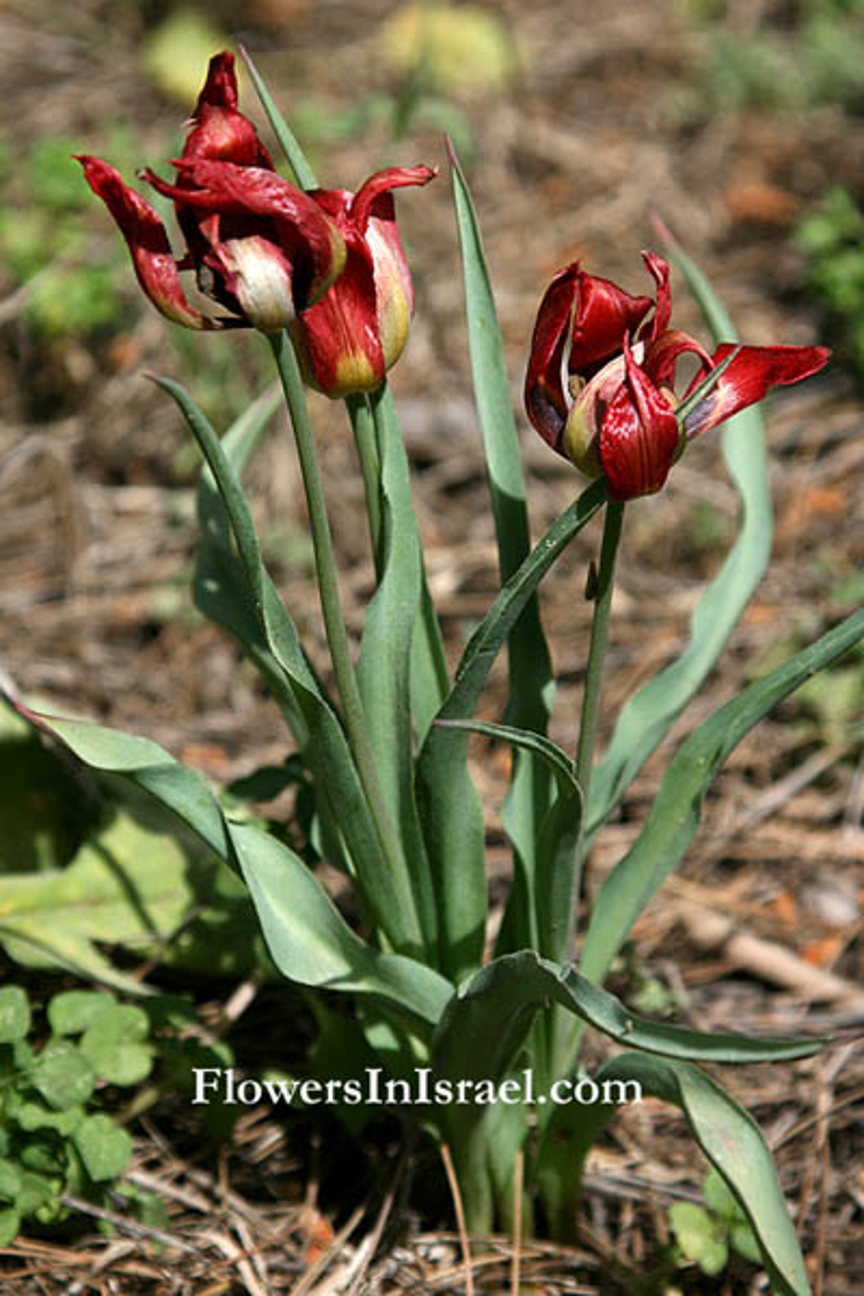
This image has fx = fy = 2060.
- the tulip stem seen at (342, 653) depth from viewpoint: 51.4 centimeters
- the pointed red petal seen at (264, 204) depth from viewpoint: 45.0 centimeters
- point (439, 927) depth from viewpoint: 57.7 centimeters
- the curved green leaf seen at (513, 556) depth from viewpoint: 55.4 centimeters
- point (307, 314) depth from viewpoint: 47.6 centimeters
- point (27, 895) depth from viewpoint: 65.4 centimeters
